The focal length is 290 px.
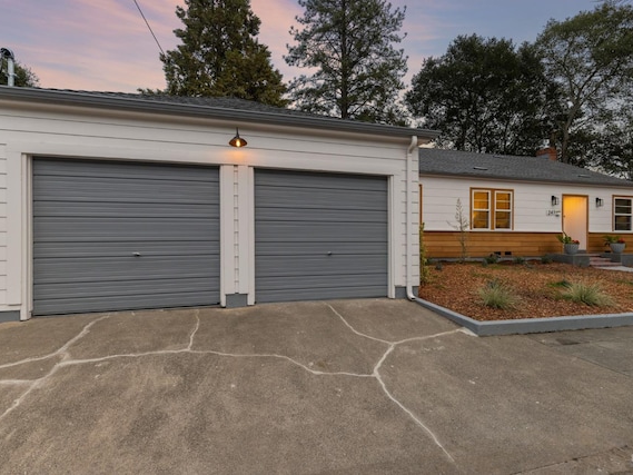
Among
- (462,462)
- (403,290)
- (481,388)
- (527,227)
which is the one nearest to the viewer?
(462,462)

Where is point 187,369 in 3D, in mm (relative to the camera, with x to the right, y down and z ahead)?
(-1246, 1275, 2804)

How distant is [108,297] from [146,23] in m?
7.72

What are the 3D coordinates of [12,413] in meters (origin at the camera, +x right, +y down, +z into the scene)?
(-2.26, 1.31, 2.15)

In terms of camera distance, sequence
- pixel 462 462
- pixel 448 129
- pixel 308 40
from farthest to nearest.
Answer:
1. pixel 448 129
2. pixel 308 40
3. pixel 462 462

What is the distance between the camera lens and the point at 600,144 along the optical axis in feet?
66.6

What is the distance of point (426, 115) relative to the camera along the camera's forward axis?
916 inches

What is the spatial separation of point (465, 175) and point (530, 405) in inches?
351

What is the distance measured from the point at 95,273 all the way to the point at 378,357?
3983 mm

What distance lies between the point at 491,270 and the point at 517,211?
379 cm

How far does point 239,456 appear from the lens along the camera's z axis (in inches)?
72.7

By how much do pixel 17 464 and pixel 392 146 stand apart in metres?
5.50

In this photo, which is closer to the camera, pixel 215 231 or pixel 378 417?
pixel 378 417

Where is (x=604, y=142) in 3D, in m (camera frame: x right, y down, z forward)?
(19.70, -6.48, 20.20)

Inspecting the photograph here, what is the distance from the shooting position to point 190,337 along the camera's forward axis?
345cm

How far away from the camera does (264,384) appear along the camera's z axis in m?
2.64

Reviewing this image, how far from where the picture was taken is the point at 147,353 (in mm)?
3068

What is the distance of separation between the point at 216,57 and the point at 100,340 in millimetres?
18012

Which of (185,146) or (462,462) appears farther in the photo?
(185,146)

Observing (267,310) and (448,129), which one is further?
(448,129)

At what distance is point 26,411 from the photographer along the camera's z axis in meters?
2.18

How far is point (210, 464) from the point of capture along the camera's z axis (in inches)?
70.0

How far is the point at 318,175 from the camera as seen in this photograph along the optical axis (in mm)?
4957
